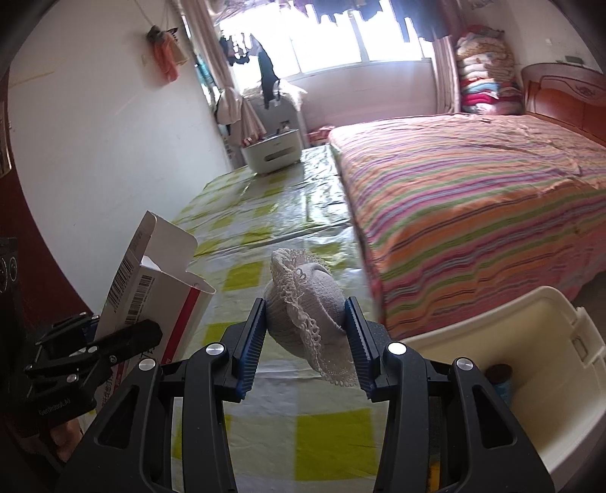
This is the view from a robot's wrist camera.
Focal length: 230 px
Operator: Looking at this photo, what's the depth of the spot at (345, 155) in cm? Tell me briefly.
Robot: Depth: 76.4 centimeters.
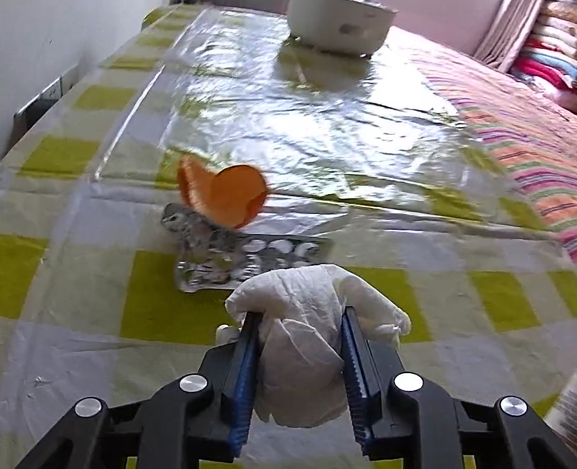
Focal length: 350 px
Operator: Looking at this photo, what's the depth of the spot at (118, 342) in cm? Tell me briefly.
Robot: Depth: 14.1 centimeters.
